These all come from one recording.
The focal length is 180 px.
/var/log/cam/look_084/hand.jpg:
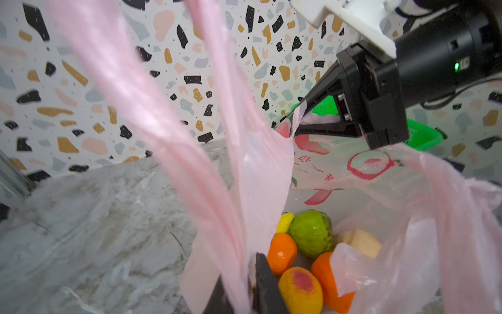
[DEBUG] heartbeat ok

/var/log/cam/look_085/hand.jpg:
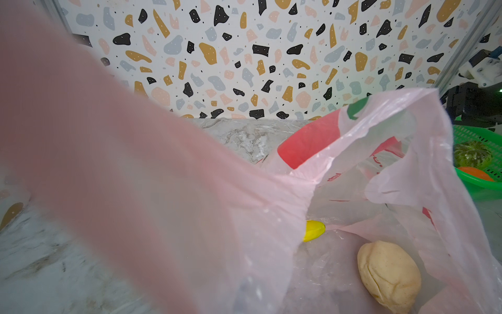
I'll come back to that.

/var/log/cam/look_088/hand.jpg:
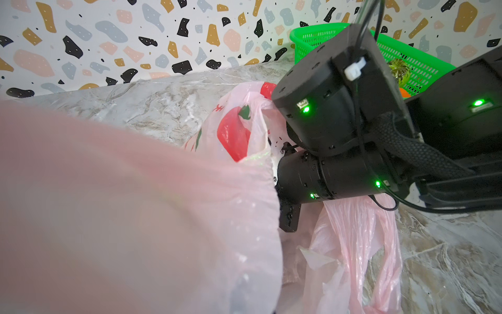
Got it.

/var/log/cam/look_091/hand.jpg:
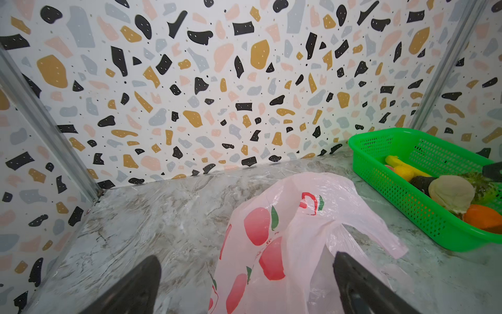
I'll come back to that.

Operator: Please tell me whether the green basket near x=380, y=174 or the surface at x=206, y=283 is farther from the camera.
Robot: green basket near x=380, y=174
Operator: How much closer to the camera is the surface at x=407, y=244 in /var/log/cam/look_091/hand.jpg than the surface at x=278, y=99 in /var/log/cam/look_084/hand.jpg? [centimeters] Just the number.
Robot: 32.2
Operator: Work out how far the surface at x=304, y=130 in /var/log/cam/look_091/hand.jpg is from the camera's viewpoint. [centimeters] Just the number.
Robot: 63.1
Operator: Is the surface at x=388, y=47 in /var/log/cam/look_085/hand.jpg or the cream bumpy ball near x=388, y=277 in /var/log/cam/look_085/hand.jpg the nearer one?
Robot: cream bumpy ball near x=388, y=277 in /var/log/cam/look_085/hand.jpg
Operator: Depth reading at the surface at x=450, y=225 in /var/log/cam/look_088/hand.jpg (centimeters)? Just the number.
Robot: 28.1
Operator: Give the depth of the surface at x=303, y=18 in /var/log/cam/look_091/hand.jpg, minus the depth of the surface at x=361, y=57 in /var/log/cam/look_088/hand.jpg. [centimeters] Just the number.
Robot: 35.7
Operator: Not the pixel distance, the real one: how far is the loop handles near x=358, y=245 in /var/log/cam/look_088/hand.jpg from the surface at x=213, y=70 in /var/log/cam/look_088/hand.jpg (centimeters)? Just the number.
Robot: 55.4
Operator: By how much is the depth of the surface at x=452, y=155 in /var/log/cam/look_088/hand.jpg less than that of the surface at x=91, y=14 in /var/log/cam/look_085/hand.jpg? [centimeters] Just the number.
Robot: 34.2
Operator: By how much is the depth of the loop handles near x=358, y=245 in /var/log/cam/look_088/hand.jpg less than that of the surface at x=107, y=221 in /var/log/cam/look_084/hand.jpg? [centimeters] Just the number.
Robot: 20.4
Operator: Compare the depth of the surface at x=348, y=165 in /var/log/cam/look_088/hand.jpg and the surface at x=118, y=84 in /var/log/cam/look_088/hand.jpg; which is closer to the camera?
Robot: surface at x=348, y=165 in /var/log/cam/look_088/hand.jpg
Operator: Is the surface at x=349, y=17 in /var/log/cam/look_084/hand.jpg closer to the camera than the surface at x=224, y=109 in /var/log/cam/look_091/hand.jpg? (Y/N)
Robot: Y.
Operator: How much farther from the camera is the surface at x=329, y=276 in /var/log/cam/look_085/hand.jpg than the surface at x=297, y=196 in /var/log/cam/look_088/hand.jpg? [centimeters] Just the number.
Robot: 9.3
